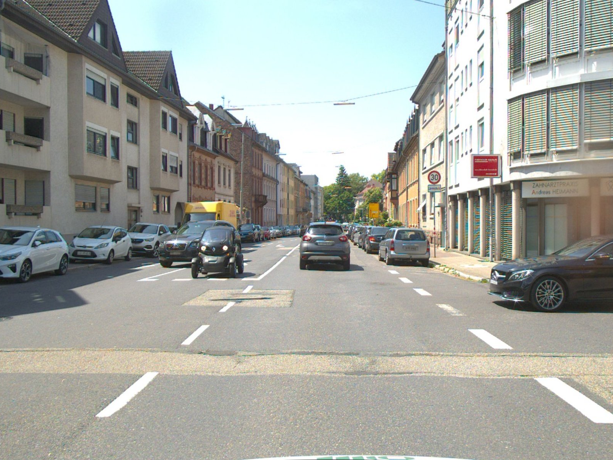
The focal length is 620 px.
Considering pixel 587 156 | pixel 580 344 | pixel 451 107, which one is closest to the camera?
pixel 580 344

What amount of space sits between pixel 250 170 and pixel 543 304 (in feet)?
229

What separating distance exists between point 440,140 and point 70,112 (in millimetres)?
20148

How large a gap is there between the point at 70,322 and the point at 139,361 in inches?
128

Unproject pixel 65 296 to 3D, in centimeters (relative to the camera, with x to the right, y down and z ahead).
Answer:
(-519, 137, 1359)

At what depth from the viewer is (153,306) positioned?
11.6 meters

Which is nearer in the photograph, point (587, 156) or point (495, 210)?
point (587, 156)

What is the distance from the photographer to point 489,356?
7365 millimetres

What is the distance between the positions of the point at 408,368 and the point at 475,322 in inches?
139

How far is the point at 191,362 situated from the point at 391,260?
17.9 m

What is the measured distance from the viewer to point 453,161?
31.2 meters

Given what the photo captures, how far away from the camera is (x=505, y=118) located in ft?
69.3

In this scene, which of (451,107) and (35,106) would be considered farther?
(451,107)

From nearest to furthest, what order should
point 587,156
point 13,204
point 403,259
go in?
point 587,156
point 403,259
point 13,204

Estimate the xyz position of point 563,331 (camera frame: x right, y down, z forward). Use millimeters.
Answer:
(3766, 1423, 8937)

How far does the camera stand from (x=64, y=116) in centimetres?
3041

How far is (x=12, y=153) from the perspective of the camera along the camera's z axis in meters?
25.2

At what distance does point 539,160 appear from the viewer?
1916cm

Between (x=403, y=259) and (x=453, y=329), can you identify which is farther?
(x=403, y=259)

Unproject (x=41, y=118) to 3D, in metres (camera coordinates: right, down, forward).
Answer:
(-12.14, -4.85, 28.86)

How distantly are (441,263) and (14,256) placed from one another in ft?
48.4

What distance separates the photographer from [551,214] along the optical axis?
20007mm

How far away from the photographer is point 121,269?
22.2m
